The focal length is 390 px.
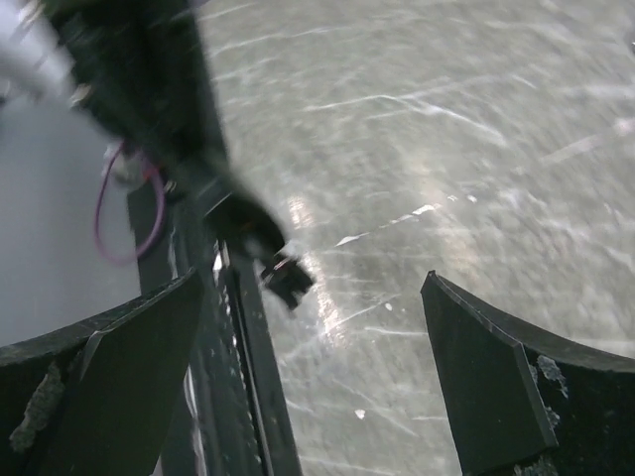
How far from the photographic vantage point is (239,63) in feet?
1.909

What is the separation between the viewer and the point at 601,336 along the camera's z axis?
333 mm

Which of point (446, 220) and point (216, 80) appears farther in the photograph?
point (216, 80)

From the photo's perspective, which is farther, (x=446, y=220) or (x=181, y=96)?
(x=446, y=220)

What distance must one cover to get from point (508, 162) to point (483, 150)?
2.9cm

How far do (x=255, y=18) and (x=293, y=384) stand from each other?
537 mm

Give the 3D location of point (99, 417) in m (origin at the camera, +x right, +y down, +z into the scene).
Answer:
(-0.049, 0.040, 0.084)

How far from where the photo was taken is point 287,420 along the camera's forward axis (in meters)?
0.396

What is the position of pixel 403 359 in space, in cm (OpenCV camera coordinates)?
(7.6, 12.0, 37.8)

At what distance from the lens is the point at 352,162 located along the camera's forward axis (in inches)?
18.35

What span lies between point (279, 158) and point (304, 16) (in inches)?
9.29

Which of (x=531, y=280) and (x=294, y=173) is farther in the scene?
(x=294, y=173)

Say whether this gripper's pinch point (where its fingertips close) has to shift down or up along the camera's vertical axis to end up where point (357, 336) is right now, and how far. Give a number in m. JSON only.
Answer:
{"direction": "down", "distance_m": 0.084}

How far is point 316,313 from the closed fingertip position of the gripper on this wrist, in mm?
278

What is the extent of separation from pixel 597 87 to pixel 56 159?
770 mm

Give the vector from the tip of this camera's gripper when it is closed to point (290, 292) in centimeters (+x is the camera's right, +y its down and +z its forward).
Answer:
(-1.2, 1.0, 5.1)

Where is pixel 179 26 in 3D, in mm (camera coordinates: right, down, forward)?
(-67, -96, 178)

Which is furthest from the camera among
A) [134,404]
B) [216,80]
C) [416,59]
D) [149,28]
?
[216,80]

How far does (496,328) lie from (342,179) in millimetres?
381

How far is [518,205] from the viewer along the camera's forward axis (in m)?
0.390

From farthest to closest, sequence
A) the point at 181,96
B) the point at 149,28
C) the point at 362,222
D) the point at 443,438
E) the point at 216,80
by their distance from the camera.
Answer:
the point at 216,80 > the point at 362,222 > the point at 443,438 > the point at 181,96 > the point at 149,28

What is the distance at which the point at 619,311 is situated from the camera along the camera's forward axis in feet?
1.099

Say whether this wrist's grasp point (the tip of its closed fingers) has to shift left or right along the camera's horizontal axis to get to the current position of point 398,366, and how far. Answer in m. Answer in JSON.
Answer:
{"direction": "right", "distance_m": 0.077}

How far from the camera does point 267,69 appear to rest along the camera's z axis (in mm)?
559

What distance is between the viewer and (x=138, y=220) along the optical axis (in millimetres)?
538

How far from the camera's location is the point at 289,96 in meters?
0.530

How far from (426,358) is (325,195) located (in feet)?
0.691
